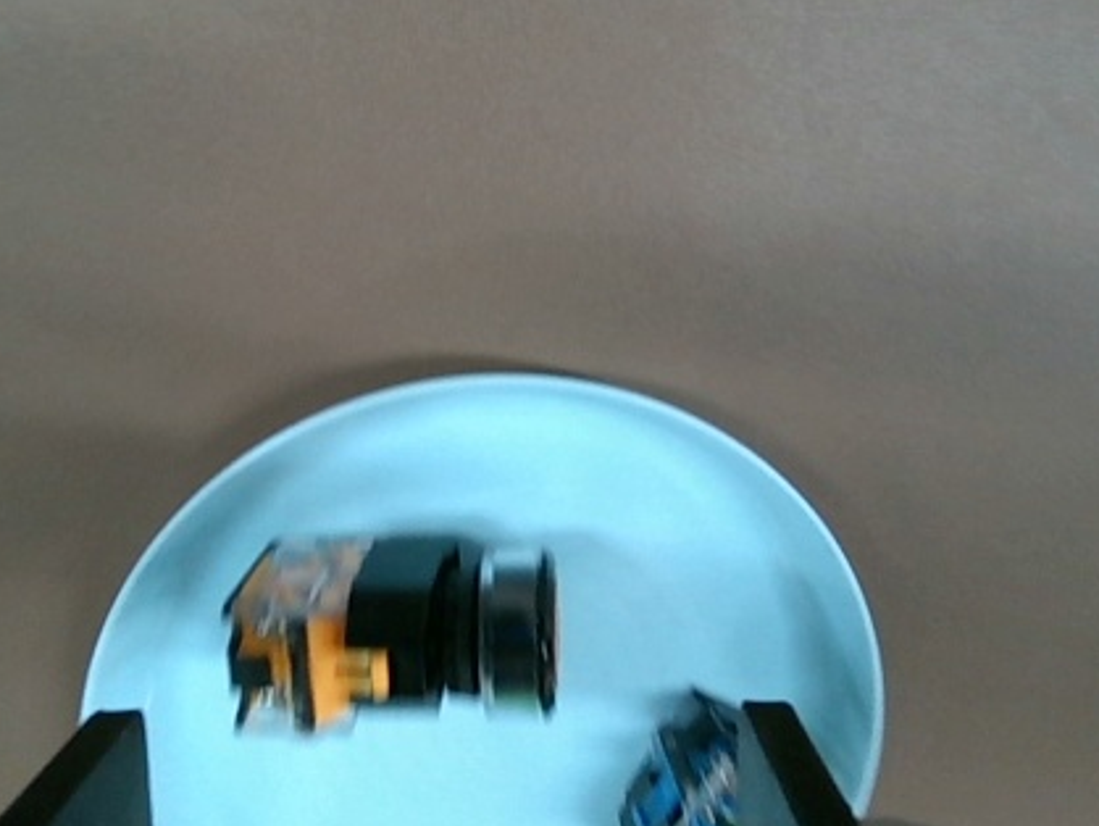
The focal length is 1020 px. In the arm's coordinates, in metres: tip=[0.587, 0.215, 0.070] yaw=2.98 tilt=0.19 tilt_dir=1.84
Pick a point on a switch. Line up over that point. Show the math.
Switch: pixel (400, 637)
Going straight down, the gripper lands at: (444, 588)
Error right in the picture ≈ -0.009 m
Error up in the picture ≈ -0.006 m
Picture right, in the arm's axes = (cos(yaw), sin(yaw)) = (cos(2.98), sin(2.98)) = (-0.987, 0.161)
Picture up, in the arm's axes = (-sin(yaw), cos(yaw)) = (-0.161, -0.987)
Move = error right · picture right + error up · picture up = -0.009 · (-0.987, 0.161) + (-0.006) · (-0.161, -0.987) = (0.010, 0.004) m
New position = tip + move = (0.587, 0.215) + (0.010, 0.004) = (0.597, 0.219) m
Distance to move = √(0.010² + 0.004²) = 0.011 m
Lined up before the move (within 0.02 m)? 0.011 < 0.02, so yes
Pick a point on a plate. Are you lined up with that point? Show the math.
Plate: pixel (450, 464)
Going straight down, the gripper lands at: (444, 588)
Error right in the picture ≈ 0.003 m
Error up in the picture ≈ 0.016 m
Picture right, in the arm's axes = (cos(yaw), sin(yaw)) = (cos(2.98), sin(2.98)) = (-0.987, 0.161)
Picture up, in the arm's axes = (-sin(yaw), cos(yaw)) = (-0.161, -0.987)
Move = error right · picture right + error up · picture up = 0.003 · (-0.987, 0.161) + 0.016 · (-0.161, -0.987) = (-0.006, -0.015) m
New position = tip + move = (0.587, 0.215) + (-0.006, -0.015) = (0.581, 0.200) m
Distance to move = √((-0.006)² + (-0.015)²) = 0.016 m
Lined up (within 0.02 m)? 0.016 < 0.02, so yes
